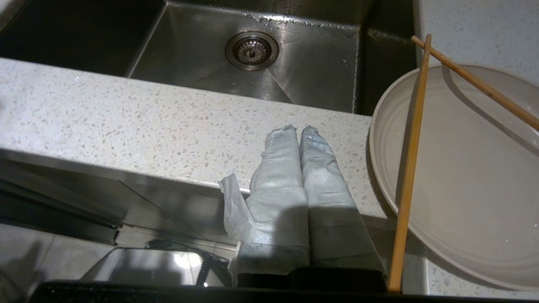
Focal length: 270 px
Operator: If the cream-white plate at 474,215 is the target, which direction of camera turn would worsen the aim, right or left?
Robot: Left
Operator: Would a gripper entering from the right border of the photo reach the cream-white plate at 474,215 sooner than one entering from the left border?
Robot: Yes
